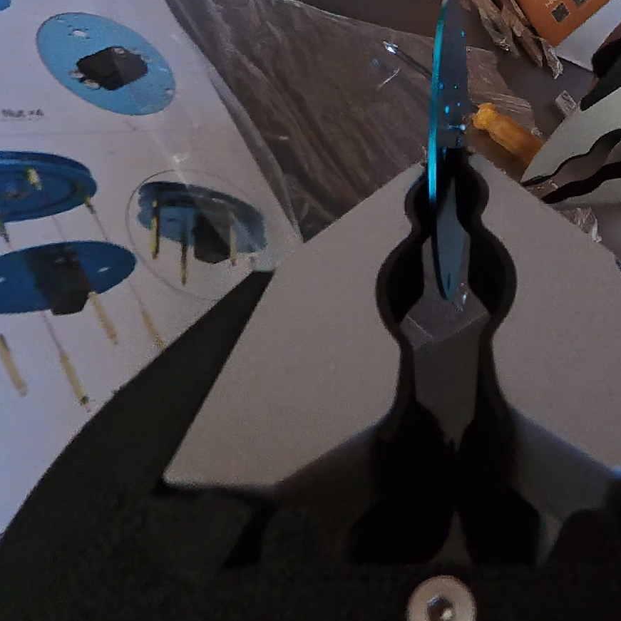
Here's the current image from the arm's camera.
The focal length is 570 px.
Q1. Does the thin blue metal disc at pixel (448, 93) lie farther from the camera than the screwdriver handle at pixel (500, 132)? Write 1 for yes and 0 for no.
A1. 0

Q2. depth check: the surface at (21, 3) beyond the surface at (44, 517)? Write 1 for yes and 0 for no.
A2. 1

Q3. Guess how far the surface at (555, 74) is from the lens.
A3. 0.481 metres

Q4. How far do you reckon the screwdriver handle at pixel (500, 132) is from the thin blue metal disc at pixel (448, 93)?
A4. 0.238 metres

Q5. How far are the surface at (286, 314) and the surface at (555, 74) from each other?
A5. 0.508 metres

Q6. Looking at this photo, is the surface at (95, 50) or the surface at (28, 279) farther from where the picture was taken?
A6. The surface at (95, 50)

